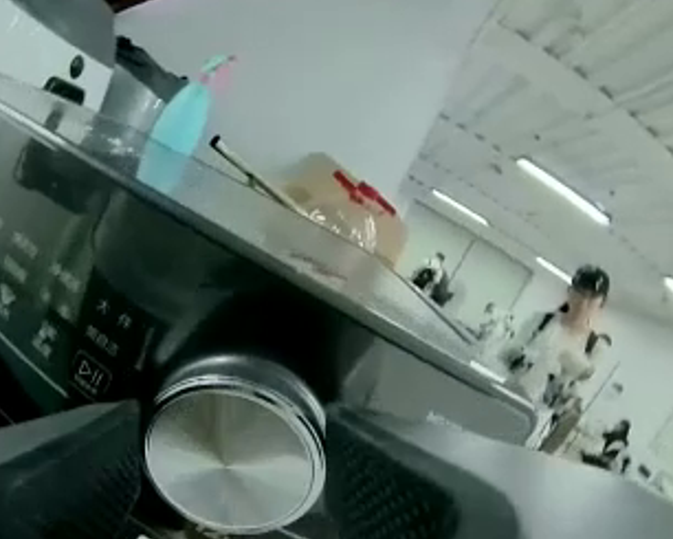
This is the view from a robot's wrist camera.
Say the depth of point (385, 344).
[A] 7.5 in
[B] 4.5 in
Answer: B
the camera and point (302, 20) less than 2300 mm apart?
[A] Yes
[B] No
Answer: A
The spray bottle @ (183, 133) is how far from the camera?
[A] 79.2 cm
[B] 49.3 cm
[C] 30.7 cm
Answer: B
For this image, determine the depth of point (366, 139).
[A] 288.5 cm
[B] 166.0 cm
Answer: B
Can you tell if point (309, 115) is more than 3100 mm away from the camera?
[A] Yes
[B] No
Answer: B
